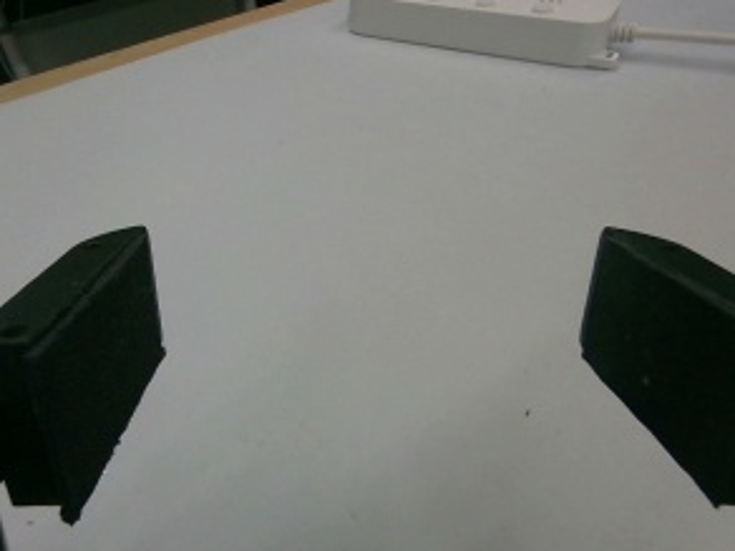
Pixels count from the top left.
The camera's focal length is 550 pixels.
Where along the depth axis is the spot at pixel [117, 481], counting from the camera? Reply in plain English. 17.3 cm or so.
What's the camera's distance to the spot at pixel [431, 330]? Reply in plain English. It's 22.0 cm away.
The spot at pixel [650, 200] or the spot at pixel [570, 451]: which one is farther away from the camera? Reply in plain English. The spot at pixel [650, 200] is the more distant one.
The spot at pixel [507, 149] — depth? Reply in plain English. I'd say 32.4 cm.
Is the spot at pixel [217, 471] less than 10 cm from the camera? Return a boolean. false
